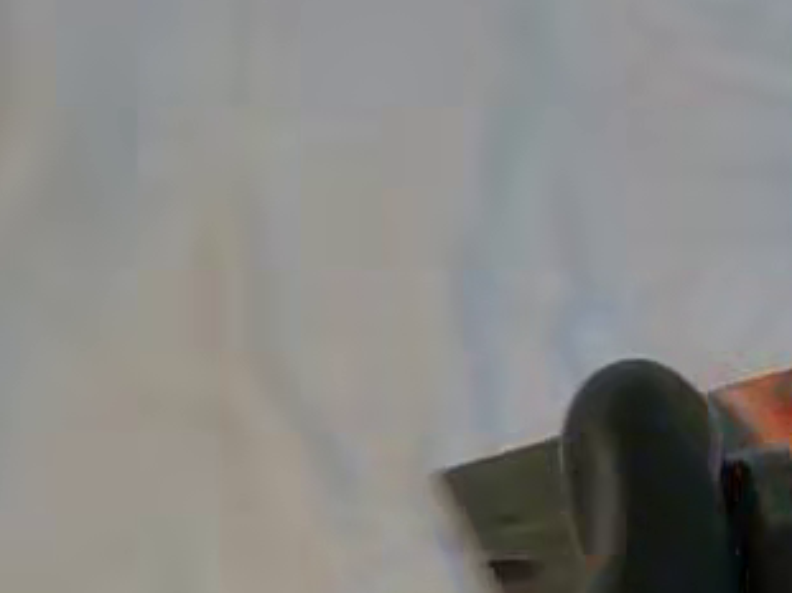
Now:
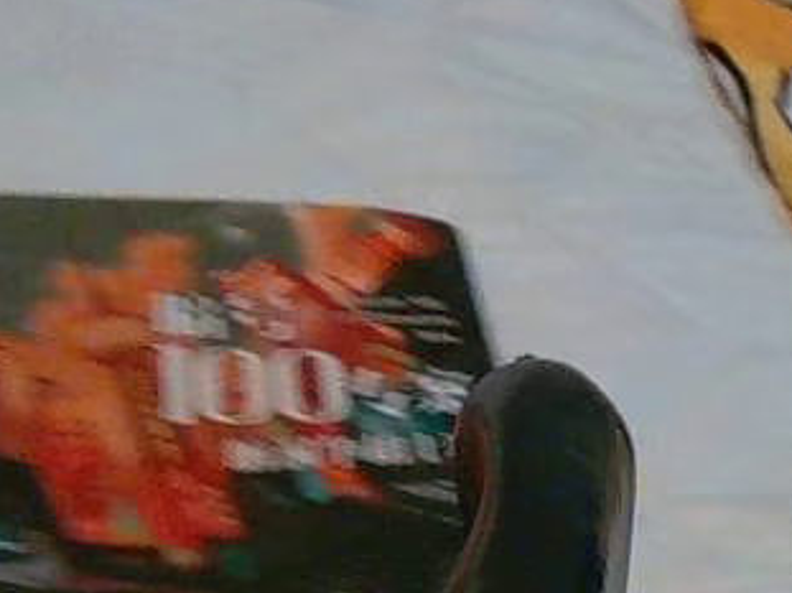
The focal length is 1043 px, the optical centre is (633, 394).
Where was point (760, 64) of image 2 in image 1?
out of view
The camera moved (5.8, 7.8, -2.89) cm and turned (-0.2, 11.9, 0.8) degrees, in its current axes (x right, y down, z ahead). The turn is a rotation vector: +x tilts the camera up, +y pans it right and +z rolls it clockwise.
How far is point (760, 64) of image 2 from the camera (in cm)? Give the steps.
Same point in image 1: out of view, so can't triangulate
Estimated depth ≈ 50.1 cm
